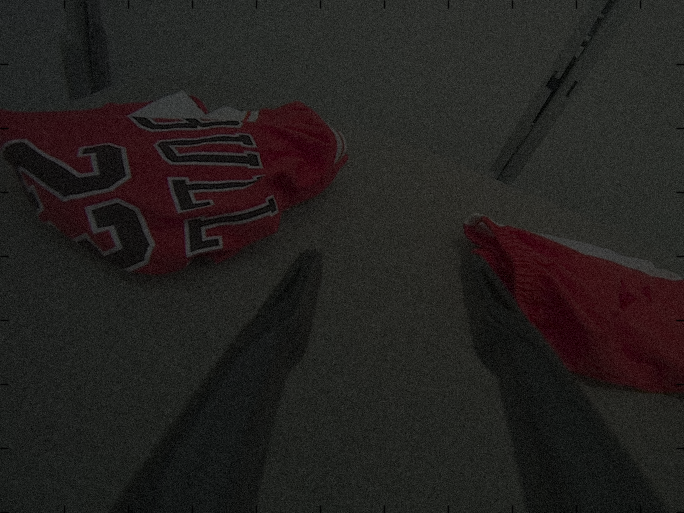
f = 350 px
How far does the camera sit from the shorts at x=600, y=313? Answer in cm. 22.9 centimetres.
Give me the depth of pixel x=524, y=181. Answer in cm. 83.8 centimetres.
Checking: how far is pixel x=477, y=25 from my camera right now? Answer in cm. 65.9 centimetres.
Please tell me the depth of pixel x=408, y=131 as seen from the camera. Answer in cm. 82.2 centimetres.
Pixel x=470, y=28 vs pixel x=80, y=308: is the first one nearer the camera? No.
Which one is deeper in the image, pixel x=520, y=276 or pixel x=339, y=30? Pixel x=339, y=30.
